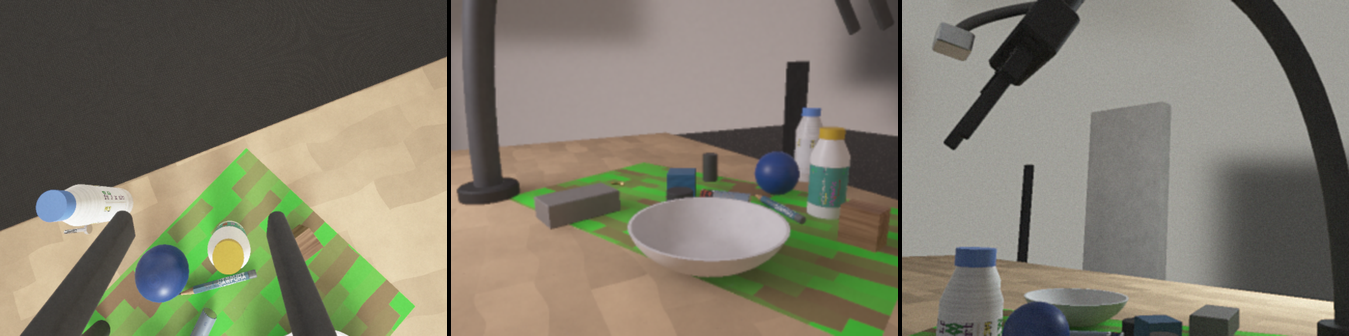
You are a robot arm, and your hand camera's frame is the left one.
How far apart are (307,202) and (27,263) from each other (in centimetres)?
41.7

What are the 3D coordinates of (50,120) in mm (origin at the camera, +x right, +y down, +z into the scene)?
(-785, -214, 1024)

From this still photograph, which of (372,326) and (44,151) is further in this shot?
(44,151)

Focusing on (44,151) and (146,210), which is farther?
(44,151)

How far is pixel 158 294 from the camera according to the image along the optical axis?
256 millimetres

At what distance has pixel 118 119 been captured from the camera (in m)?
1.011

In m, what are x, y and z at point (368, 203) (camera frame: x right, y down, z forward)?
(0.206, 0.050, 0.321)

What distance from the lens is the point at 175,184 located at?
33.6 cm

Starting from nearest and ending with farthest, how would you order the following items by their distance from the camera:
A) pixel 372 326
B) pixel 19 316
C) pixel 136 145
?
pixel 372 326, pixel 19 316, pixel 136 145

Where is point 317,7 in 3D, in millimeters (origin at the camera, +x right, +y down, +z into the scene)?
(438, -742, 1045)

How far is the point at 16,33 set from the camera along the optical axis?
109.5 centimetres

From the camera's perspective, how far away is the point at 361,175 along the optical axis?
326mm

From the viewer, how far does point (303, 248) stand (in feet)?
0.905

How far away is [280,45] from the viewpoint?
1.027 m

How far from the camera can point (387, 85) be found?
1.127 feet

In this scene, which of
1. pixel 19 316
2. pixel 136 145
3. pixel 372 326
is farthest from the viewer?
pixel 136 145

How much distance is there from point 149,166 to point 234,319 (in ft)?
2.553

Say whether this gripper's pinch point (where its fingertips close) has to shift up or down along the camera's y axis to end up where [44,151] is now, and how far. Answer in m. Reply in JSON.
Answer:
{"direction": "up", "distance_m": 0.098}

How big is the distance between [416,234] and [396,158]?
106mm

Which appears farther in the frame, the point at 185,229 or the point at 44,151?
the point at 44,151

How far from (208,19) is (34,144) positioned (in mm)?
977

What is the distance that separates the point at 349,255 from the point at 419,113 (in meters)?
0.234

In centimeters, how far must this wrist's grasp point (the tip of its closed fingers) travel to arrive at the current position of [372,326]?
34.0

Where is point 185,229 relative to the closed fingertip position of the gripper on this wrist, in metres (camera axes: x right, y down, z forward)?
(-0.045, 0.064, 0.225)

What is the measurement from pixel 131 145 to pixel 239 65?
0.603m

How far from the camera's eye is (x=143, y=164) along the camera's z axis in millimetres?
977

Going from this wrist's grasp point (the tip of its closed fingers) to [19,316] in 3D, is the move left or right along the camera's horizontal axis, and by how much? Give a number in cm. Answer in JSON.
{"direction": "left", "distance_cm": 27.9}
